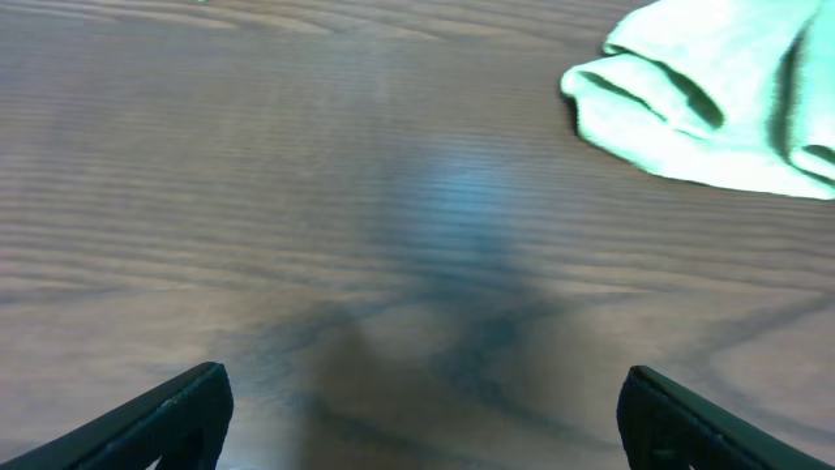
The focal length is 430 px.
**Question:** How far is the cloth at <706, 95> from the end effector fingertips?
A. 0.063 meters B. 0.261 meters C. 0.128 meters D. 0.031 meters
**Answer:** B

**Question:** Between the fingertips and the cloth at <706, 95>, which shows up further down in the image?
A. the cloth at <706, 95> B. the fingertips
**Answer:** B

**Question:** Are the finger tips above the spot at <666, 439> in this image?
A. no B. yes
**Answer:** B

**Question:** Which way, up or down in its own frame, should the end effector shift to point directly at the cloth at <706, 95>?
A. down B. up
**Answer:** B

